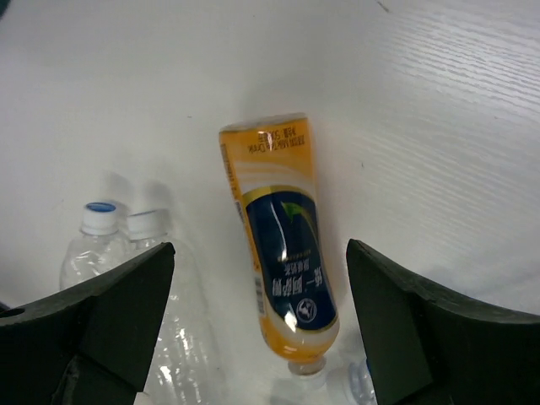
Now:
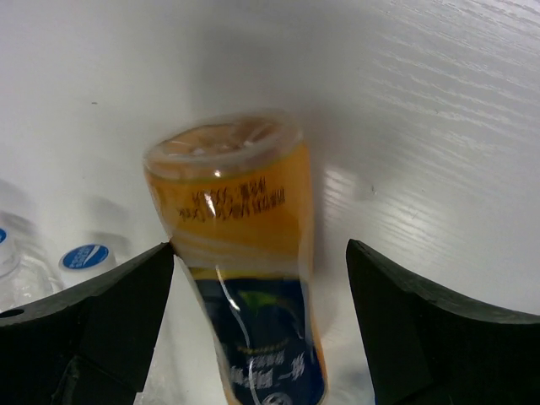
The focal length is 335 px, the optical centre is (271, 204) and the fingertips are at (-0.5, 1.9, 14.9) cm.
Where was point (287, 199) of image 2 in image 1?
[306, 143]
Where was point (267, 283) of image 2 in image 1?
[297, 196]
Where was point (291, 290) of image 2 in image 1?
[310, 208]
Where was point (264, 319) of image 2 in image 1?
[296, 227]
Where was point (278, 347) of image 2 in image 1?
[304, 254]
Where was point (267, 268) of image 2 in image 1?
[297, 185]
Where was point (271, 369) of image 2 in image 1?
[301, 276]
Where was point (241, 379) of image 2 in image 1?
[280, 288]
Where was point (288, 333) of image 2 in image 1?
[311, 243]
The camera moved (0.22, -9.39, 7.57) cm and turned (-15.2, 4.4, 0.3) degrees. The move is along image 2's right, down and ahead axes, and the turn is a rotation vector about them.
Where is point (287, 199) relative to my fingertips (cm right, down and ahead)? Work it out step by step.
Match in image 1: (306, 143)
Lens distortion: small
With the camera's turn undone = (306, 143) rotated by (15.2, -4.4, -0.3) degrees = (281, 45)
Disparity in y = 45 - 199 = -154 px
Pixels from centre = 45 - 204 = -159 px
Depth = (focal length * move down - pixels from centre * move ahead) / disparity = (335 * (-9.39) - (-159) * 7.57) / (-154) = (-3145.65 - (-1203.63)) / (-154) = -1942.02 / (-154) = 12.6 cm
Right of the camera = (x - centre x) * depth / focal length = (287 - 271) * 12.6 / 335 = 0.6 cm
Down from the camera = (y - centre y) * depth / focal length = (199 - 204) * 12.6 / 335 = -0.2 cm
From the fingertips = (right, down, depth) - fingertips = (0.6, -0.2, 12.6) - (-0.5, 1.9, 14.9) = (1.1, -2.1, -2.3) cm
Between the fingers? no
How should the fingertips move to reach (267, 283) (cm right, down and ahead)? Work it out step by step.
Match in image 1: (297, 196)
Lens distortion: small
With the camera's turn undone = (297, 196) rotated by (15.2, -4.4, -0.3) degrees = (271, 104)
Disparity in y = 104 - 283 = -179 px
Pixels from centre = 104 - 204 = -100 px
Depth = (focal length * move down - pixels from centre * move ahead) / disparity = (335 * (-9.39) - (-100) * 7.57) / (-179) = (-3145.65 - (-757)) / (-179) = -2388.65 / (-179) = 13.3 cm
Right of the camera = (x - centre x) * depth / focal length = (267 - 271) * 13.3 / 335 = -0.2 cm
Down from the camera = (y - centre y) * depth / focal length = (283 - 204) * 13.3 / 335 = 3.1 cm
From the fingertips = (right, down, depth) - fingertips = (-0.2, 3.1, 13.3) - (-0.5, 1.9, 14.9) = (0.3, 1.2, -1.6) cm
Between the fingers? yes
